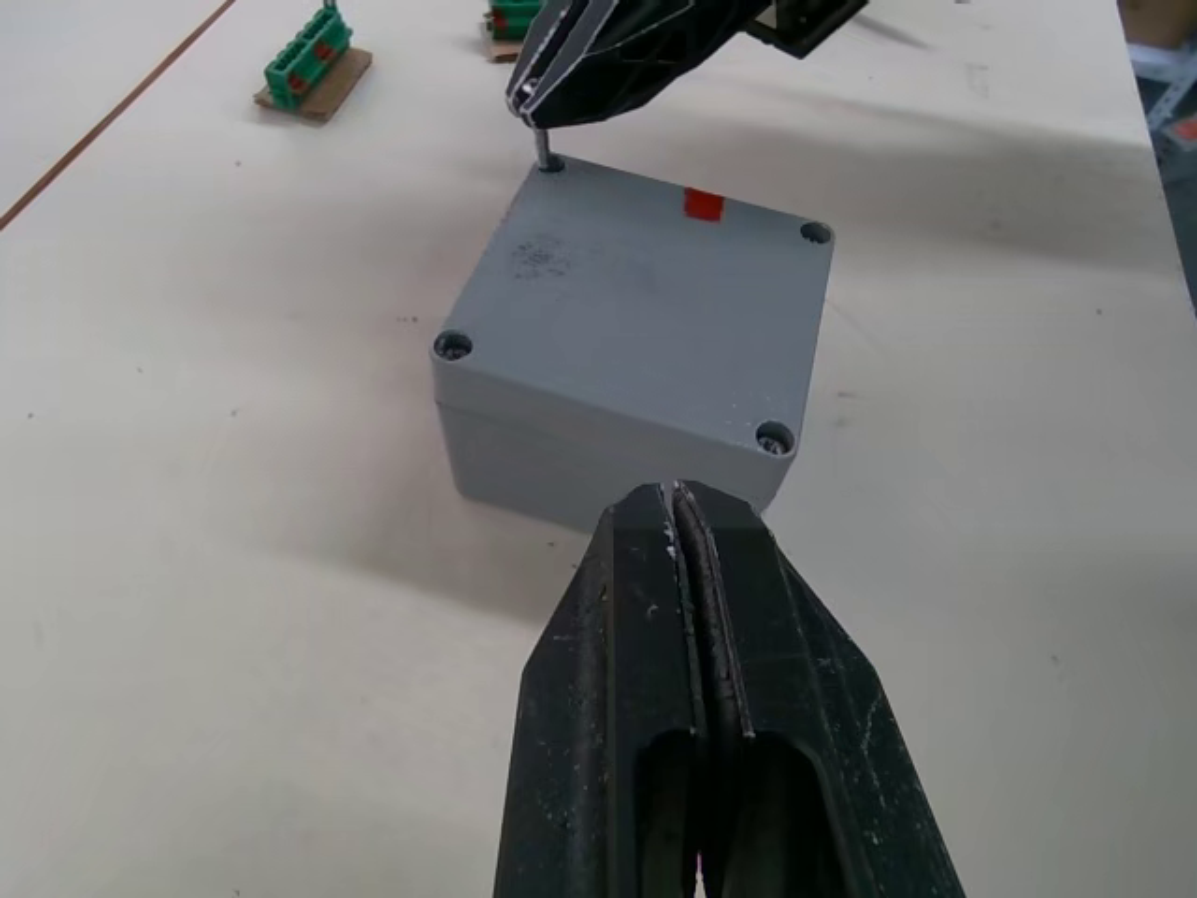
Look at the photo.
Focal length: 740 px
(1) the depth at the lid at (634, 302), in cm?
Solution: Around 15.6 centimeters
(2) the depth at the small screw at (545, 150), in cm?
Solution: Around 17.7 centimeters
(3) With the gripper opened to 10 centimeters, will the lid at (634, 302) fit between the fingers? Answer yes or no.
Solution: Yes
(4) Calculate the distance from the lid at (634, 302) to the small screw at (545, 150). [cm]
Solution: Around 5.0 centimeters
